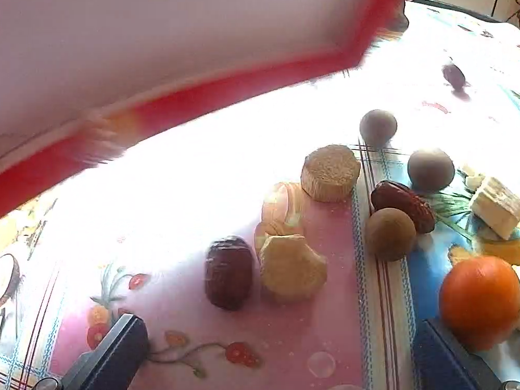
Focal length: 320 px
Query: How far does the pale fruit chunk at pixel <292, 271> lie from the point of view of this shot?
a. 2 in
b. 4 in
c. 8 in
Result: b. 4 in
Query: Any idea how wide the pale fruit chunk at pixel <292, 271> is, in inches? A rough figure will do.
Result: 1 in.
